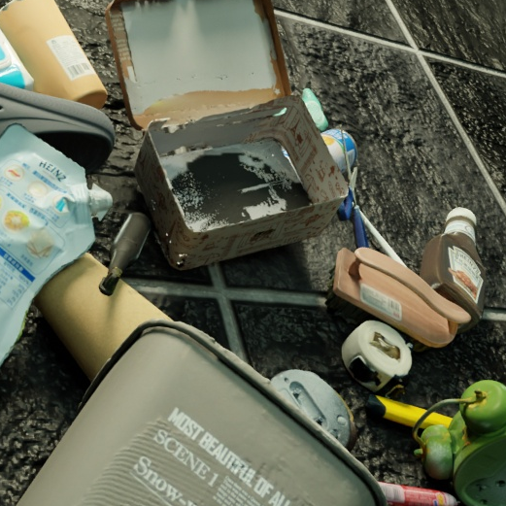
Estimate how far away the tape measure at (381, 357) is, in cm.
86.4
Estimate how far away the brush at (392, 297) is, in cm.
90.2
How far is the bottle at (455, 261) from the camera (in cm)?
101.7
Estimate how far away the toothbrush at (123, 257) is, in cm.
72.9
